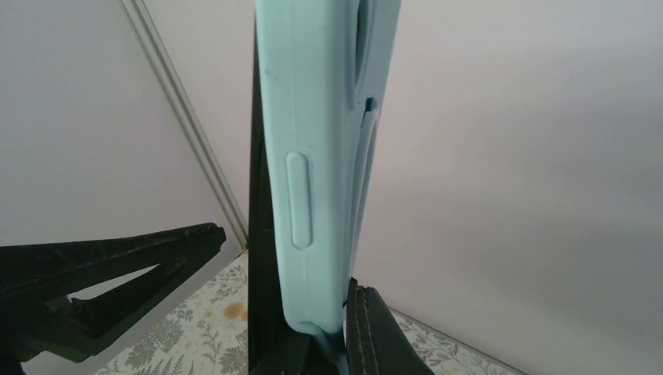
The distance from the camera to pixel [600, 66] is 0.216 m.
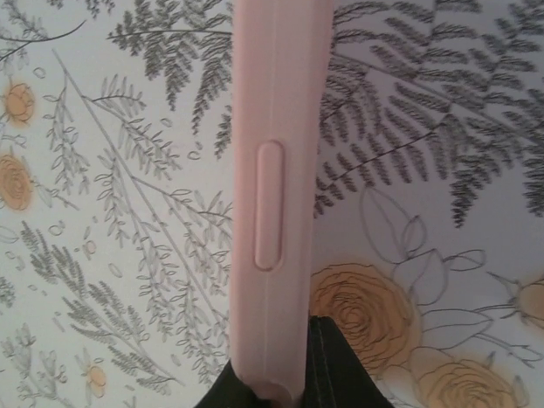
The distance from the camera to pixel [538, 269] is 0.097 m.
